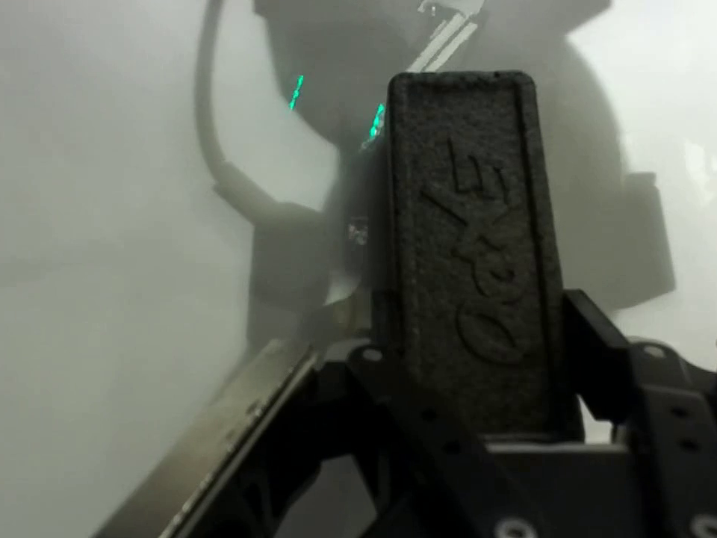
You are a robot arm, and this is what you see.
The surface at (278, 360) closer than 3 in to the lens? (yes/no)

no

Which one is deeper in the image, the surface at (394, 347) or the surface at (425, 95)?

the surface at (425, 95)

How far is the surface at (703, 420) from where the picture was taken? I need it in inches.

3.6 in

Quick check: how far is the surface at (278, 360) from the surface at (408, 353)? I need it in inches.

1.6 in

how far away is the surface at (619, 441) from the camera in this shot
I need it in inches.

4.4 in

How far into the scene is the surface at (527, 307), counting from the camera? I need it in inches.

6.0 in

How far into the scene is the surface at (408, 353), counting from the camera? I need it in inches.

5.7 in

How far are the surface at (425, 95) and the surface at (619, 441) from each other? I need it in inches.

4.5 in

